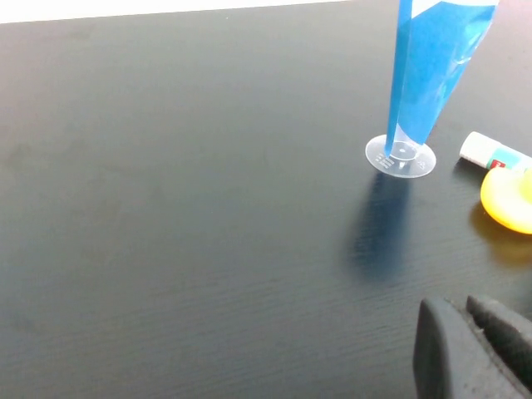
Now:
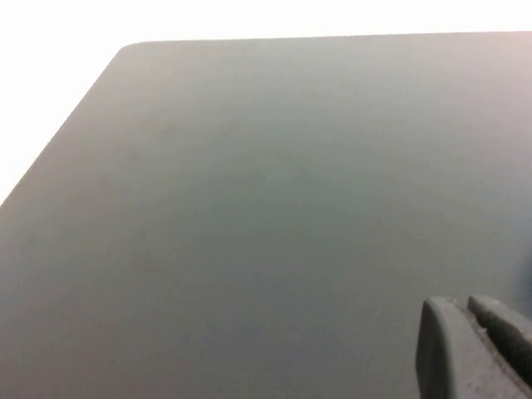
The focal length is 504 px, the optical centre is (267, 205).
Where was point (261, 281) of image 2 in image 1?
[128, 326]
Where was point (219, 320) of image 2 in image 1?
[96, 372]
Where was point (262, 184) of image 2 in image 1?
[116, 218]
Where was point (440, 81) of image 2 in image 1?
[268, 77]
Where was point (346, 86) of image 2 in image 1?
[183, 88]
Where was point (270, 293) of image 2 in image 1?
[137, 337]
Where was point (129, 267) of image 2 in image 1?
[3, 332]
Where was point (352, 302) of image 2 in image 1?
[206, 333]
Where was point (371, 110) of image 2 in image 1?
[208, 118]
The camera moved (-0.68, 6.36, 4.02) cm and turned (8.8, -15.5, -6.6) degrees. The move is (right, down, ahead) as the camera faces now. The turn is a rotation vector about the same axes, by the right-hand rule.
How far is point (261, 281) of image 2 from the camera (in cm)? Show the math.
Same point in image 1: (128, 326)
Lens distortion: small
Corrected for the turn = (128, 326) rotated by (-8.8, 15.5, 6.6) degrees = (247, 396)
Disparity in y = 396 - 281 = 115 px
Pixels from centre = 396 - 205 = 191 px
Depth = (focal length · move down - pixels from centre · move ahead) / disparity = (504 · 6.36 - 191 · 4.02) / 115 = (3205.44 - 767.82) / 115 = 2437.62 / 115 = 21.2 cm
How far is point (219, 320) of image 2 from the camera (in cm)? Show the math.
Same point in image 1: (96, 372)
Lens distortion: small
Corrected for the turn = (96, 372) rotated by (-8.8, 15.5, 6.6) degrees = (210, 437)
Disparity in y = 437 - 320 = 117 px
Pixels from centre = 437 - 205 = 232 px
Depth = (focal length · move down - pixels from centre · move ahead) / disparity = (504 · 6.36 - 232 · 4.02) / 117 = (3205.44 - 932.64) / 117 = 2272.8 / 117 = 19.4 cm
